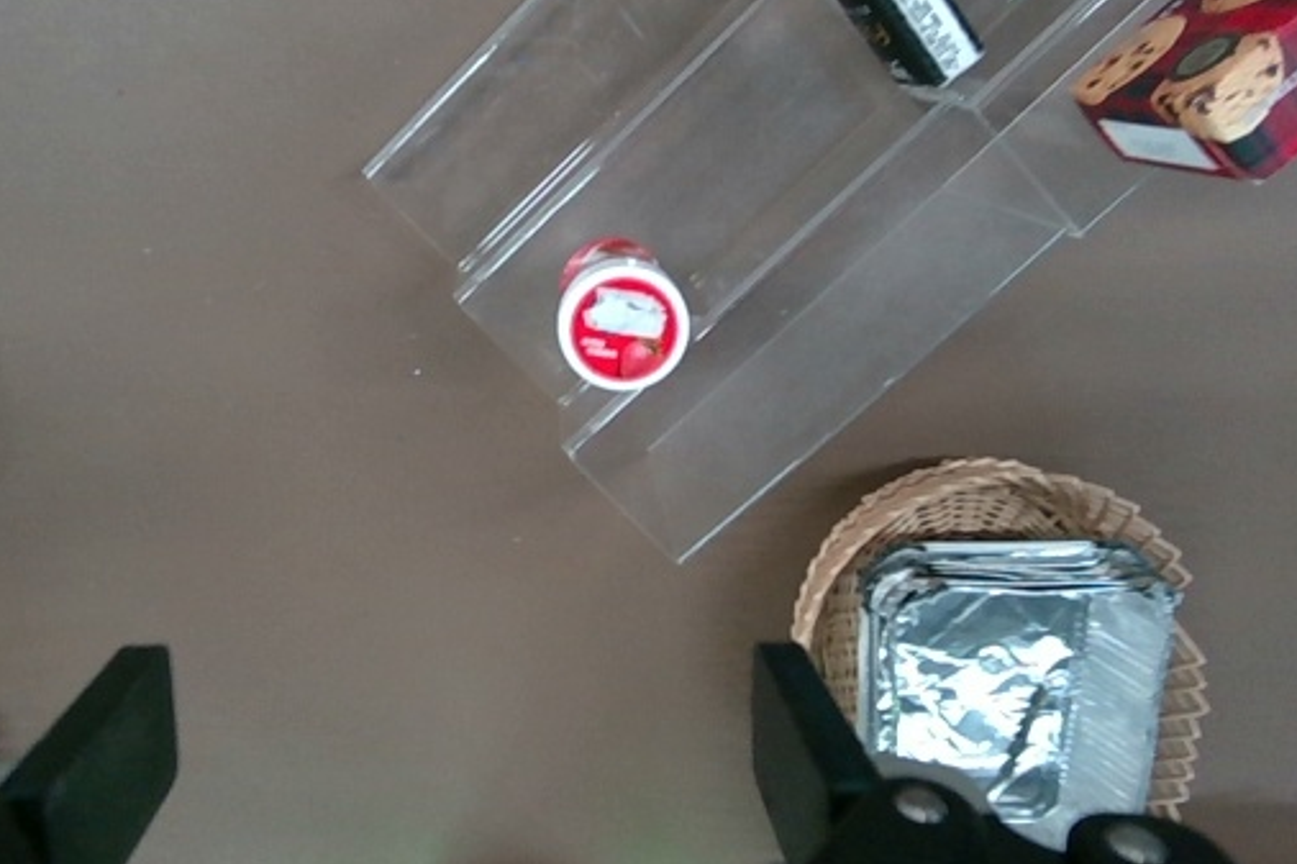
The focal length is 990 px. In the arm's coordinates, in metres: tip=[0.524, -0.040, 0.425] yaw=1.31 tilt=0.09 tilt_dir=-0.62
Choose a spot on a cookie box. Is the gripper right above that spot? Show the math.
Cookie box: at (1221, 91)
Where the gripper would land: (539, 246)
Gap right in the picture ≈ 0.234 m
Gap up in the picture ≈ 0.082 m
Picture right, in the arm's axes = (cos(yaw), sin(yaw)) = (cos(1.31), sin(1.31)) = (0.258, 0.966)
Picture up, in the arm's axes = (-sin(yaw), cos(yaw)) = (-0.966, 0.258)
Move = gap right × picture right + gap up × picture up = 0.234 × (0.258, 0.966) + 0.082 × (-0.966, 0.258) = (-0.019, 0.247) m
New position = tip + move = (0.524, -0.040) + (-0.019, 0.247) = (0.505, 0.207) m
Distance to move = √((-0.019)² + 0.247²) = 0.248 m
Lined up (within 0.02 m)? 0.248 ≥ 0.02, so no
